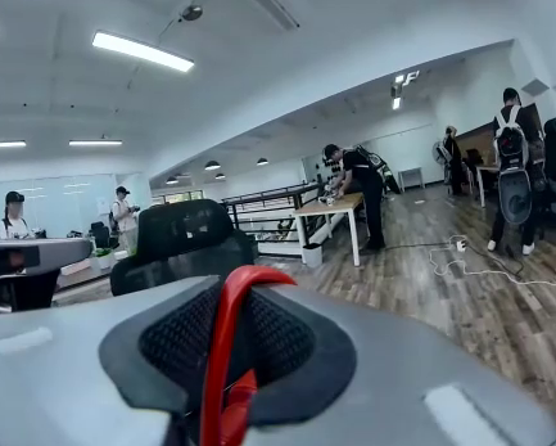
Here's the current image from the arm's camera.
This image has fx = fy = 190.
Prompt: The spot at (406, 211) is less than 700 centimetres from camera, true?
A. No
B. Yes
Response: B.

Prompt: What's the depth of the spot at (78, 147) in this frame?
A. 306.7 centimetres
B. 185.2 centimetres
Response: A.

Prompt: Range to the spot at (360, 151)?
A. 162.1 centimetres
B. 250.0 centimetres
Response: B.

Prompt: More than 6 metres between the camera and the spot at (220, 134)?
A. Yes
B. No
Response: B.

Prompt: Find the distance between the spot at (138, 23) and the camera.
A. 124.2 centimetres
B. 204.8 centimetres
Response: A.

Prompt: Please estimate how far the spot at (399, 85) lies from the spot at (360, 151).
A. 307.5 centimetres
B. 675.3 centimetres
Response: A.

